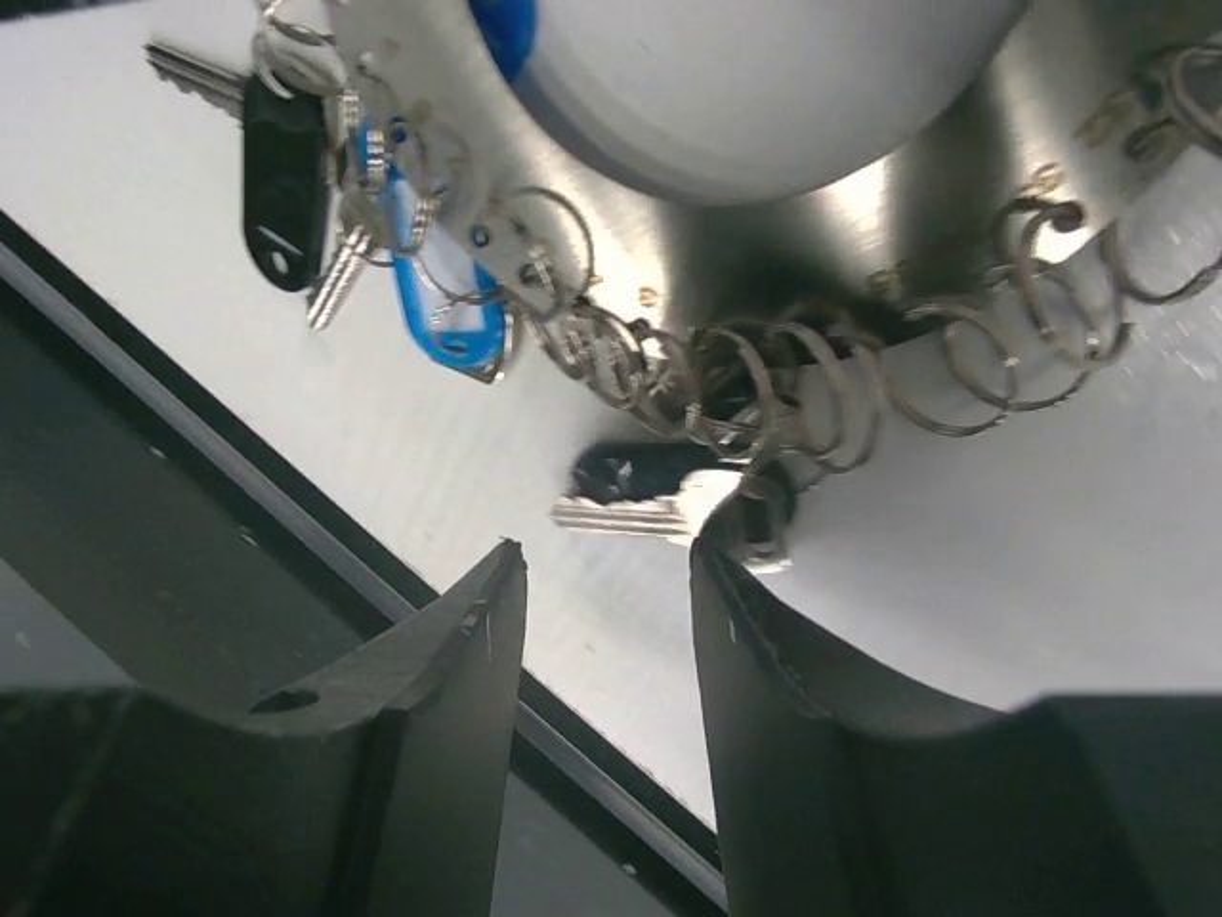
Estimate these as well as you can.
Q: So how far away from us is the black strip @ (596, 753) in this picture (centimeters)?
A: Roughly 21.1 cm from the viewpoint.
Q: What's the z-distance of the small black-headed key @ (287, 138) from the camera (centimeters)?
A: Looks like 15.5 cm.
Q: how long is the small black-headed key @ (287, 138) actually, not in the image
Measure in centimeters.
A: 4.2 cm.
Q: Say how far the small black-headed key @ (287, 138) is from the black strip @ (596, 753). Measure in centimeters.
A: The distance is about 17.2 cm.
